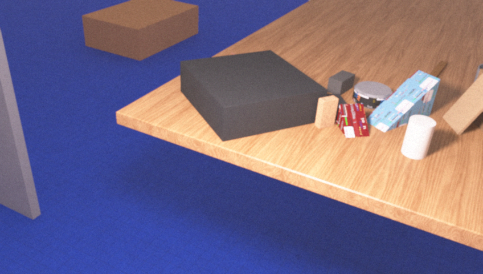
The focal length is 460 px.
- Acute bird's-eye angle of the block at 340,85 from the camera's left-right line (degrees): 51°
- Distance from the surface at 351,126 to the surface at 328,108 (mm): 58 mm
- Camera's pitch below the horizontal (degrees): 31°
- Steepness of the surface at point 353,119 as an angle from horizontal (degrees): 40°
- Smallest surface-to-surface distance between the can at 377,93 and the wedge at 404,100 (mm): 11 mm
